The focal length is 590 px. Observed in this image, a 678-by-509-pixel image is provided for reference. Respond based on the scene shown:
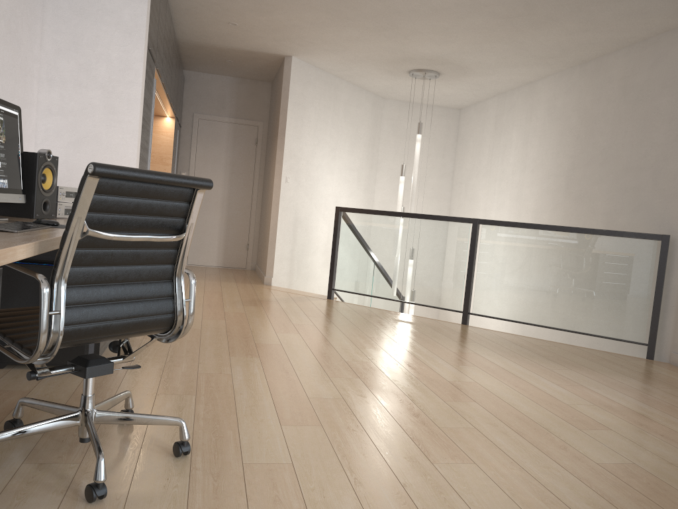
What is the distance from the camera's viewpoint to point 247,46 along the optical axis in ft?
21.7

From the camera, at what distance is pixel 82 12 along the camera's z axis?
3615 mm

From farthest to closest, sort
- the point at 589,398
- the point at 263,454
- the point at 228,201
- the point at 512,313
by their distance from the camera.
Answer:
the point at 228,201
the point at 512,313
the point at 589,398
the point at 263,454

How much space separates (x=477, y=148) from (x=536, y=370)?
4937 millimetres

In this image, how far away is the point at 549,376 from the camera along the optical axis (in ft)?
12.5

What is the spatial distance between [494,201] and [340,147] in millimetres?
2158

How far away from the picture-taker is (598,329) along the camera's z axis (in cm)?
491

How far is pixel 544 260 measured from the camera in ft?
16.9

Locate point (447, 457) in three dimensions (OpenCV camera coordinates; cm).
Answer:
(43, 80, 232)

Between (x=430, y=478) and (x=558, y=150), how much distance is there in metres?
5.08

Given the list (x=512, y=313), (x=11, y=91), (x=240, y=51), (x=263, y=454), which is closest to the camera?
(x=263, y=454)

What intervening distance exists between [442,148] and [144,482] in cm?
782

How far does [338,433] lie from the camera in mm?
2472

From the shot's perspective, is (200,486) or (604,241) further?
(604,241)

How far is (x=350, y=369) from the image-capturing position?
3519 mm

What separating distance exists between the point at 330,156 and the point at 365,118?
40.3 inches

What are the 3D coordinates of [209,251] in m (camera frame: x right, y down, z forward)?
(-1.85, -0.04, 8.38)

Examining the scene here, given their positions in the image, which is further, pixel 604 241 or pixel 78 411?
pixel 604 241

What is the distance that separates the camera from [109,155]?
146 inches

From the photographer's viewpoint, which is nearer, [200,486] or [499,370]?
[200,486]

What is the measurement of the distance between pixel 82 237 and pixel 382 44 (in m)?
4.97

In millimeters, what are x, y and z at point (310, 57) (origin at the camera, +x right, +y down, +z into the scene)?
(-328, -2288, 6843)

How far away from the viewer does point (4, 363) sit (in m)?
2.90
